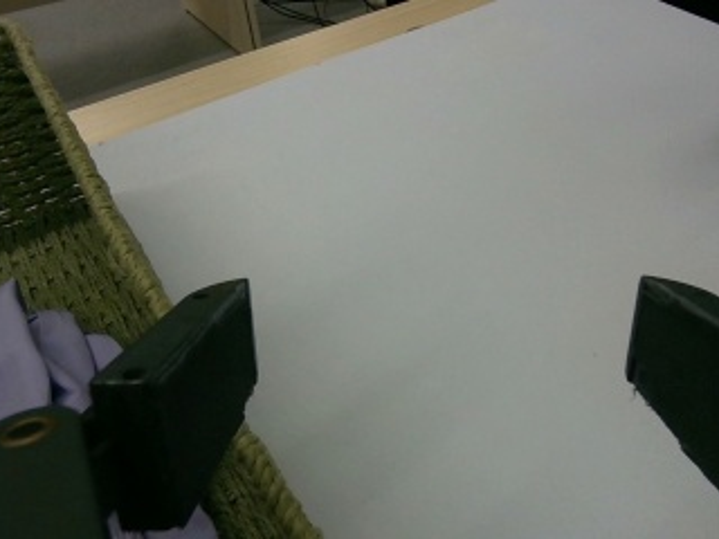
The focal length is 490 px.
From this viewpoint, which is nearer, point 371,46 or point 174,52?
point 371,46

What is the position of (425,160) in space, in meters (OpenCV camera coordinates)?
(0.052, -0.084, 0.372)

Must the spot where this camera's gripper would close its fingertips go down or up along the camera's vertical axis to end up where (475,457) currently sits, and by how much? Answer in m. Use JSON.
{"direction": "down", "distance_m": 0.083}

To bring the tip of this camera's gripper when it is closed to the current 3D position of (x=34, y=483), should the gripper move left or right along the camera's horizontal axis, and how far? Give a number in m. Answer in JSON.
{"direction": "left", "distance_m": 0.054}

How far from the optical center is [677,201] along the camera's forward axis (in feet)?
1.098

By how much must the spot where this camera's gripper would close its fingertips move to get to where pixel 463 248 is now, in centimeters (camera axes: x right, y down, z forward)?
(4.9, -2.1, 20.1)

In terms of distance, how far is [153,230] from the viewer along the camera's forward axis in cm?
33.5

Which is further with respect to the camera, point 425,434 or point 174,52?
point 174,52

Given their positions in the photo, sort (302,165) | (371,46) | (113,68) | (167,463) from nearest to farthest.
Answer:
(167,463) → (302,165) → (371,46) → (113,68)

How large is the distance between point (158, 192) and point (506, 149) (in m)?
0.262

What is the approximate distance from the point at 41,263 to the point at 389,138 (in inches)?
9.92

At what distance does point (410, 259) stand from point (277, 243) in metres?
0.087

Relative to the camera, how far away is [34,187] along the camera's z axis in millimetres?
323

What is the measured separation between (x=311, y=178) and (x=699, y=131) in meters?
0.327

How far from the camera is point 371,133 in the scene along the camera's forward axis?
39.4 centimetres

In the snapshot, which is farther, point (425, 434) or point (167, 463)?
point (425, 434)

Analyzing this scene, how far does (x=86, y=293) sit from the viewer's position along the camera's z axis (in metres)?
0.296

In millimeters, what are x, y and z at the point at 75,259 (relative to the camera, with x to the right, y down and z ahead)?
(-172, -6, 313)

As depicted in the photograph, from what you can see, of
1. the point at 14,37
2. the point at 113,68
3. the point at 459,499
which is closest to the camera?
the point at 459,499

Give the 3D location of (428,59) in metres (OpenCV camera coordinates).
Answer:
(0.067, -0.204, 0.468)

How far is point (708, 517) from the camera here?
0.206m

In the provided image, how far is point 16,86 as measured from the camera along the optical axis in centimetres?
28.3

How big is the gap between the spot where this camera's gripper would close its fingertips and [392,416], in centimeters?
14.9

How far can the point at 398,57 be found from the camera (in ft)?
1.554

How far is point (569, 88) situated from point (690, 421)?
0.425 meters

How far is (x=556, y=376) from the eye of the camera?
25.4 cm

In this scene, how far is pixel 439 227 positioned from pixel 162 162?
21.5 centimetres
